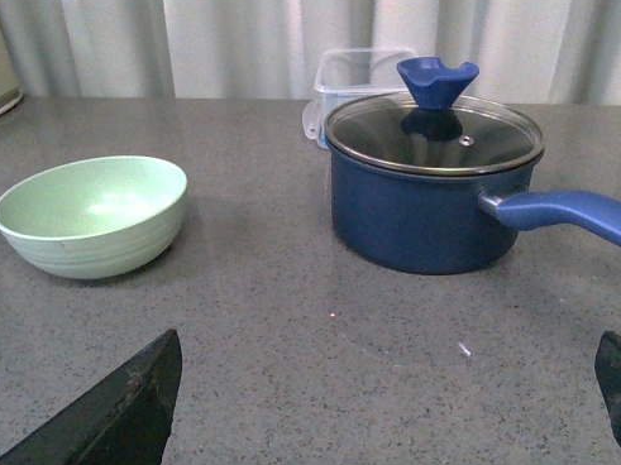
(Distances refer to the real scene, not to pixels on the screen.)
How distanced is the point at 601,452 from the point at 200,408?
21.2 centimetres

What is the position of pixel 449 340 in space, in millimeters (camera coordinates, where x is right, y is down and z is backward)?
(90, 70, -320)

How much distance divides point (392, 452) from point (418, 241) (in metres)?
0.157

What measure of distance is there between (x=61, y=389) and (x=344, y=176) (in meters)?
0.231

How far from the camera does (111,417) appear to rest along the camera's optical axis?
0.249 feet

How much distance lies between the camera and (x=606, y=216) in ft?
0.862

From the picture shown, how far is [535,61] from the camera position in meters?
0.715

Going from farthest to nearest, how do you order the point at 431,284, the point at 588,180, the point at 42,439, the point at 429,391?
the point at 588,180, the point at 431,284, the point at 429,391, the point at 42,439

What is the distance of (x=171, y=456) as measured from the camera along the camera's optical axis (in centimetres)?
25.8

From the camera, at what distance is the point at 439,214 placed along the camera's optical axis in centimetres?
34.7

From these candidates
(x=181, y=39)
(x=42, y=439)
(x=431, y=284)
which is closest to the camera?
(x=42, y=439)

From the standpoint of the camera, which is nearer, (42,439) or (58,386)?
(42,439)

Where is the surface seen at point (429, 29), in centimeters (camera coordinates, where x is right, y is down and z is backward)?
(16.9, -28.8, -70.4)

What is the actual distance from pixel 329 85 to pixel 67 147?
1.219 feet

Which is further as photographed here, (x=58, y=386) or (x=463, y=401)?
(x=58, y=386)

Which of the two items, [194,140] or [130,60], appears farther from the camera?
[130,60]

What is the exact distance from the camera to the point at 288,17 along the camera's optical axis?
737mm

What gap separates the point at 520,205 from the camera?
307 millimetres

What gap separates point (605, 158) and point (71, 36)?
76.1 centimetres

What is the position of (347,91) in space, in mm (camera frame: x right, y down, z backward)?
(42, -161, -571)

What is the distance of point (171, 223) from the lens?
38.3 cm

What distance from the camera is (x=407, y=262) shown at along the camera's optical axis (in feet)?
1.239
